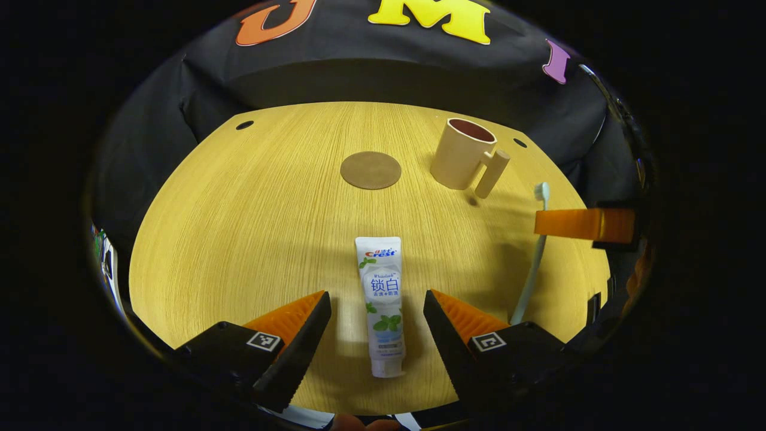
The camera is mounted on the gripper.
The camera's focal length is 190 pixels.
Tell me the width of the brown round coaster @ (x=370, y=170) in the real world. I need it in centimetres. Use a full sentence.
A grasp on the brown round coaster @ (x=370, y=170) requires a jaw opening of about 8.4 centimetres.
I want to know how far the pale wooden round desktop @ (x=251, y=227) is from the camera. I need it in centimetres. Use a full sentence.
From the lens, the pale wooden round desktop @ (x=251, y=227) is about 17.6 centimetres away.
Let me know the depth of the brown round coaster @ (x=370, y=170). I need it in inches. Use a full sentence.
The distance between the lens and the brown round coaster @ (x=370, y=170) is 9.7 inches.
